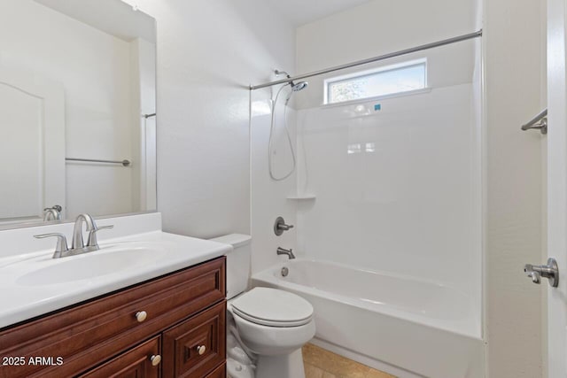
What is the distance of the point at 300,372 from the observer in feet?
4.74

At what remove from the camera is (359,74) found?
2408 mm

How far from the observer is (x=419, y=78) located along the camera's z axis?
2168 millimetres

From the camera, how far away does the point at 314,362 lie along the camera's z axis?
1675 millimetres

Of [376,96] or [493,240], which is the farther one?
[376,96]

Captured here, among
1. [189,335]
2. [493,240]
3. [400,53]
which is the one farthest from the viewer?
[400,53]

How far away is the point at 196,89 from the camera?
5.23 feet

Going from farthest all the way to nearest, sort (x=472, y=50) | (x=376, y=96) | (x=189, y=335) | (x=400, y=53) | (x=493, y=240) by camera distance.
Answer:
1. (x=376, y=96)
2. (x=472, y=50)
3. (x=400, y=53)
4. (x=493, y=240)
5. (x=189, y=335)

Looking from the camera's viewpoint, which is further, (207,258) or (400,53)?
(400,53)

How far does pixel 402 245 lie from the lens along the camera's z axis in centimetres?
217

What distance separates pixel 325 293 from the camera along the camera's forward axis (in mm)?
1783

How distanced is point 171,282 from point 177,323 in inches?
5.5

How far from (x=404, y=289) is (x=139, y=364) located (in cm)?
197

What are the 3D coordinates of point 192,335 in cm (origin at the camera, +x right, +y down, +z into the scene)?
(-32, 51, 91)

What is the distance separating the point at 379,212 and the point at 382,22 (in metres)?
1.63

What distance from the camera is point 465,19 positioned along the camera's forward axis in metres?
1.93

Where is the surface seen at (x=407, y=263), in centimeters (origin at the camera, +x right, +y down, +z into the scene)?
(103, 61, 215)

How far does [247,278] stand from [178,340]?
2.98ft

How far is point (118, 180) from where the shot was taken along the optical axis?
4.17ft

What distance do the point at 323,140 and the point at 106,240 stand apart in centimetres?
194

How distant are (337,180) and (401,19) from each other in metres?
1.43

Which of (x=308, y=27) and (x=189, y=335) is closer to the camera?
(x=189, y=335)

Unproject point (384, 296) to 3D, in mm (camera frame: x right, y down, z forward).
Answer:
(841, 896, 2176)
